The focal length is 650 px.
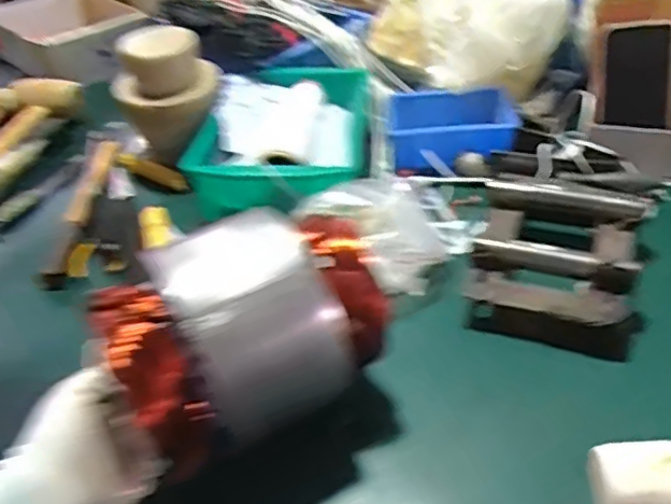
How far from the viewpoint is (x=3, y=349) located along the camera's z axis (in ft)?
1.94

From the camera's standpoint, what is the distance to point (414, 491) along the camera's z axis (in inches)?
17.59

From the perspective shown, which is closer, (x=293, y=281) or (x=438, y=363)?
(x=293, y=281)

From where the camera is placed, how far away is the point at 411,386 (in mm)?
508

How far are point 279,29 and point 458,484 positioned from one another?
591mm

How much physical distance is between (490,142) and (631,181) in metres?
0.15

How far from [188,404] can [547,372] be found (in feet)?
0.94

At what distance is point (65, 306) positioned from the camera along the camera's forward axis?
2.019ft

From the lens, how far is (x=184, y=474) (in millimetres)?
441

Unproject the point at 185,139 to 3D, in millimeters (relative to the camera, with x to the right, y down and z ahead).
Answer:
(-167, -125, 726)

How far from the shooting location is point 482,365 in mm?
534

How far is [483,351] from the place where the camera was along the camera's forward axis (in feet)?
1.78

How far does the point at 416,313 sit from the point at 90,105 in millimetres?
500

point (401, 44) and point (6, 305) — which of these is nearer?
point (6, 305)

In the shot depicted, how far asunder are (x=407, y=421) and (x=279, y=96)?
16.80 inches

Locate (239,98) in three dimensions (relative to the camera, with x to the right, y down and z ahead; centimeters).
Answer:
(-10.8, -17.2, 73.1)

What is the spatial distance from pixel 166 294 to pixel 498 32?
0.51 m

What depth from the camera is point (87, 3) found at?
102.0 cm

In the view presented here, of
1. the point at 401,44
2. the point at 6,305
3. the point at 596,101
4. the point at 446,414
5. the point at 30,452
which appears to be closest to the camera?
the point at 30,452

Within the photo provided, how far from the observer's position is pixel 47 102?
2.704 feet

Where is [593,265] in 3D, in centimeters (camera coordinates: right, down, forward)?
(21.5, 1.1, 54.4)

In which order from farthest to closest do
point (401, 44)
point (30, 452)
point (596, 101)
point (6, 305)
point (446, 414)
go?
point (401, 44)
point (596, 101)
point (6, 305)
point (446, 414)
point (30, 452)
